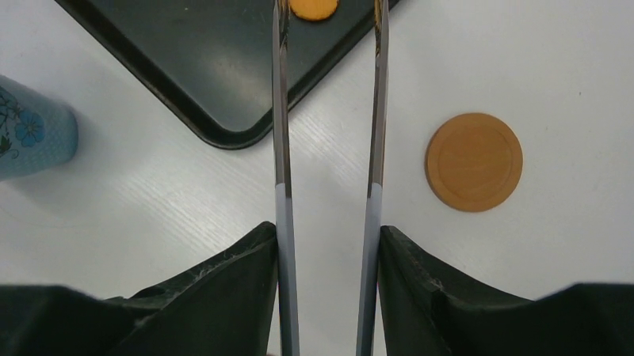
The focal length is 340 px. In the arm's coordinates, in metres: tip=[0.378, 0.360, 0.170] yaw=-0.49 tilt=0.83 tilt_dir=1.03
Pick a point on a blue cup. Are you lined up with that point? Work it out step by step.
Blue cup: pixel (38, 123)
Where the gripper would land if lowered vertically: (319, 200)
Error right in the image ≈ -0.194 m
Error up in the image ≈ 0.058 m
Image right, in the arm's axes = (cos(yaw), sin(yaw)) = (cos(-0.49), sin(-0.49)) = (0.882, -0.471)
Image up, in the arm's axes = (-sin(yaw), cos(yaw)) = (0.471, 0.882)
Move = error right * image right + error up * image up = -0.194 * (0.882, -0.471) + 0.058 * (0.471, 0.882) = (-0.144, 0.143) m
New position = tip + move = (0.378, 0.360) + (-0.144, 0.143) = (0.234, 0.503) m
Length of the move = sqrt((-0.144)^2 + 0.143^2) = 0.203 m
Lined up (within 0.02 m)? 0.203 >= 0.02, so no
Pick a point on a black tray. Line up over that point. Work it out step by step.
Black tray: pixel (189, 43)
Where the gripper would land if lowered vertically: (319, 200)
Error right in the image ≈ -0.111 m
Error up in the image ≈ 0.134 m
Image right, in the arm's axes = (cos(yaw), sin(yaw)) = (cos(-0.49), sin(-0.49)) = (0.882, -0.471)
Image up, in the arm's axes = (-sin(yaw), cos(yaw)) = (0.471, 0.882)
Move = error right * image right + error up * image up = -0.111 * (0.882, -0.471) + 0.134 * (0.471, 0.882) = (-0.035, 0.170) m
New position = tip + move = (0.378, 0.360) + (-0.035, 0.170) = (0.343, 0.530) m
Length of the move = sqrt((-0.035)^2 + 0.170^2) = 0.174 m
Lined up before moving (within 0.02 m)? 0.174 >= 0.02, so no
